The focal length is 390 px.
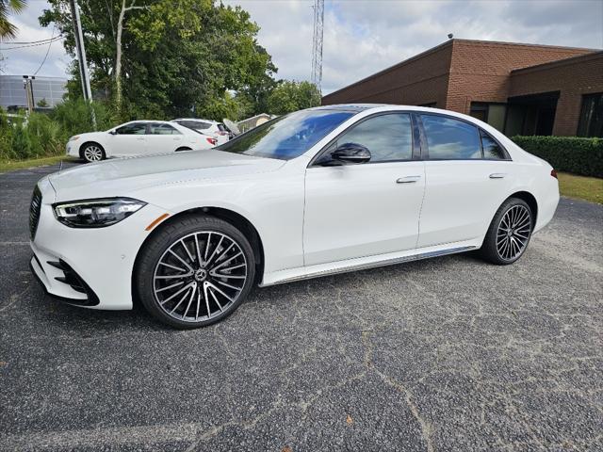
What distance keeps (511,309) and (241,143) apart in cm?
278

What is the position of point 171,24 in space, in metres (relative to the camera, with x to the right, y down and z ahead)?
(-6.43, -9.98, 19.42)

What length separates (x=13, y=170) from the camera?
1016 cm

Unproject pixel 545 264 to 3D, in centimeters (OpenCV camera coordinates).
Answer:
(265, 41, 425)

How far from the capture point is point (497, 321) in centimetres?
294

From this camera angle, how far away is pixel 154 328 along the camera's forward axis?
2.68m

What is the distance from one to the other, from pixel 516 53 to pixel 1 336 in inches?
834

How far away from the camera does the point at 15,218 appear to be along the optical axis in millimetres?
5391

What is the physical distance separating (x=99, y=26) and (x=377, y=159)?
2254cm

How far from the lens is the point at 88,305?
2428 mm

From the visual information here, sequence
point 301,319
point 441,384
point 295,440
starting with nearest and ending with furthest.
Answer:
point 295,440, point 441,384, point 301,319

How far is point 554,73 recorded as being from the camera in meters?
15.5

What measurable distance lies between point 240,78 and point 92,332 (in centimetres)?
3354

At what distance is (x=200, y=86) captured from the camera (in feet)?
90.2

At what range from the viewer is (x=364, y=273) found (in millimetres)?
3816

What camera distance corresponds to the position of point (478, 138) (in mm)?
3904

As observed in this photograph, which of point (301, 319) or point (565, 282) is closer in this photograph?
point (301, 319)

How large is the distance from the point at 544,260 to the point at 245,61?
3279 centimetres

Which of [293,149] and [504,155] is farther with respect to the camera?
[504,155]

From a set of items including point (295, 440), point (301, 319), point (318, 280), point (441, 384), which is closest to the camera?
point (295, 440)

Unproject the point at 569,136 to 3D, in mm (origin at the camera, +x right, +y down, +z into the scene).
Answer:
(10249, -3440, 14969)

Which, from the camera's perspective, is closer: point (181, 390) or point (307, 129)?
point (181, 390)

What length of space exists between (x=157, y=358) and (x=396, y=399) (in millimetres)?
1402
